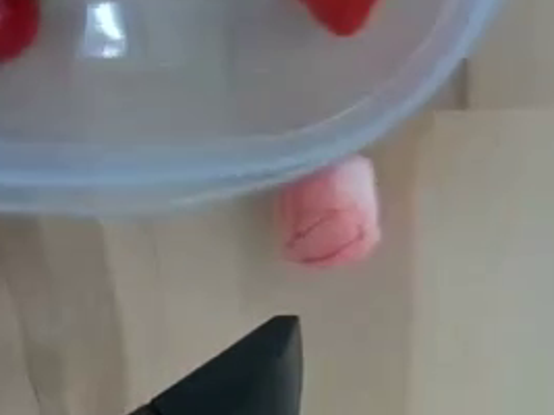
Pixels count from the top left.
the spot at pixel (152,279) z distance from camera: 17.1 cm
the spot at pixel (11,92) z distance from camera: 16.1 cm
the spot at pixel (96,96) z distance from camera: 16.1 cm
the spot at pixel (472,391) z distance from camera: 17.6 cm
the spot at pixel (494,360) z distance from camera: 17.3 cm
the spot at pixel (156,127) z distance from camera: 16.2 cm
